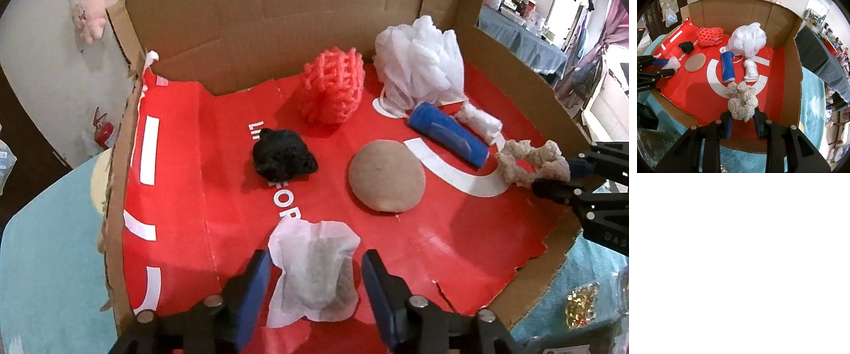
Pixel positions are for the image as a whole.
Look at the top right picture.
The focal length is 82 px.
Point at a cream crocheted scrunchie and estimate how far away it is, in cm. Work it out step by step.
Location: (742, 102)
Endpoints: (727, 104), (757, 99)
Size in the image = sqrt((757 - 727)**2 + (104 - 99)**2) = 30 px
Physical size ~ 3.8 cm
Distance = focal length * physical size / size in the image = 82 * 3.8 / 30 = 10.4 cm
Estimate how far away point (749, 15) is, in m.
0.159
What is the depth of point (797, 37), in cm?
75.5
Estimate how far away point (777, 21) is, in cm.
14.9
